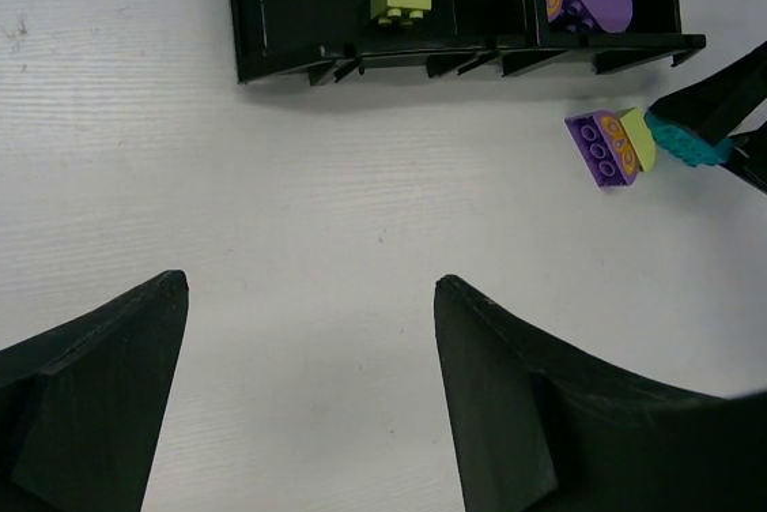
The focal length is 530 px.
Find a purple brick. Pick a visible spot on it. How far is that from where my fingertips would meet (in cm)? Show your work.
Where the fingertips would meet: at (306, 284), depth ≈ 14.9 cm
Purple brick: at (599, 134), depth ≈ 40.3 cm
Forward = object depth - fingertip depth = 40.3 - 14.9 = 25.4 cm
Right of the fingertips ≈ 21.4 cm
Down from the fingertips ≈ -8.5 cm
Straight-line distance = √(forward² + right² + down²) = √(25.4² + 21.4² + (-8.5)²) = 34.3 cm
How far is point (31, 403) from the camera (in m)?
0.073
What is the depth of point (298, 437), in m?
0.367
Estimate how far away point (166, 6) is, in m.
0.337
